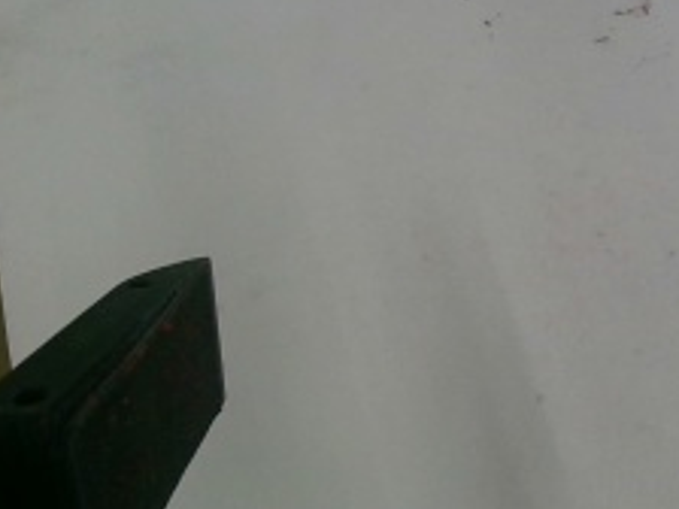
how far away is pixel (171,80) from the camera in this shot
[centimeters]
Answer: 25.0 cm.
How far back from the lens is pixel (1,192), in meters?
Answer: 0.252 m.
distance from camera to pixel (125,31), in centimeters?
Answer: 25.7 cm.
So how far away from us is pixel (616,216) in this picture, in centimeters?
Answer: 21.0 cm.
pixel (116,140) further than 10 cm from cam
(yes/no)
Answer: Yes.
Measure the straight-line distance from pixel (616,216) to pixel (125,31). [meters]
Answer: 0.190 m.
